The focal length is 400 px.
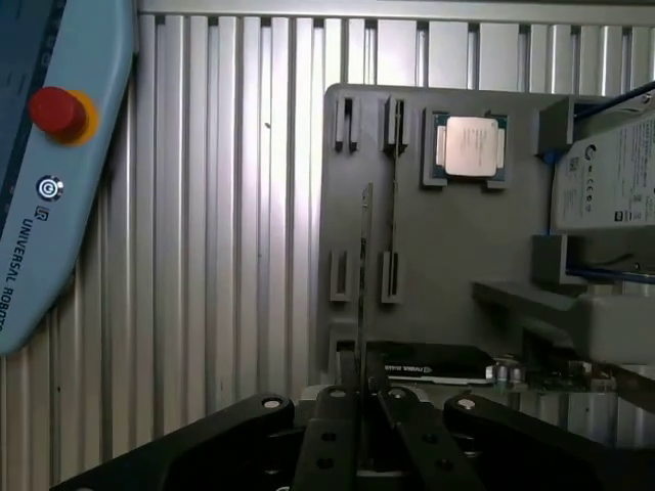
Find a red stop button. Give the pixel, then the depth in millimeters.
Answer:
(56,110), 248 millimeters

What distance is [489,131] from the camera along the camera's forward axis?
288 mm

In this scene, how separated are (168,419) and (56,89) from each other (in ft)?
0.803

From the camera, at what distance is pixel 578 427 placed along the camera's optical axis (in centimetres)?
31.7

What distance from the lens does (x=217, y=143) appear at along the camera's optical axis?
0.307m

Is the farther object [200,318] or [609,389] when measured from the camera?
[200,318]

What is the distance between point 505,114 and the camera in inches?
11.48

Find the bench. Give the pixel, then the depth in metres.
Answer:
[225, 256], 0.309 metres

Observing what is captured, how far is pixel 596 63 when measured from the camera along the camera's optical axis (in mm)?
311

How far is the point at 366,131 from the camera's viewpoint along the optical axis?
0.300 metres

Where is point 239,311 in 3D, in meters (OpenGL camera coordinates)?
(-0.067, -0.047, -0.311)

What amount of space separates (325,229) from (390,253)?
0.052 m

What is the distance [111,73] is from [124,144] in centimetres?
5.5

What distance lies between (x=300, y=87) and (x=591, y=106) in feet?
0.664

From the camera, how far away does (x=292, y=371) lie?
314 millimetres

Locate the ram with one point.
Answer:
(362, 286)

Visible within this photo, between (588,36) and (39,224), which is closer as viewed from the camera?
(39,224)

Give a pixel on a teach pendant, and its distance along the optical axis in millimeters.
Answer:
(61, 205), 270 millimeters

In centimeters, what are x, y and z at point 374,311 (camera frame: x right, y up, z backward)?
(3.6, -4.6, -30.4)

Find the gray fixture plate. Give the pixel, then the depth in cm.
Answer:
(461, 256), 30.5 cm

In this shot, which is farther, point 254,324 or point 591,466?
point 254,324

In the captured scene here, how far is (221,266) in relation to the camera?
310 mm
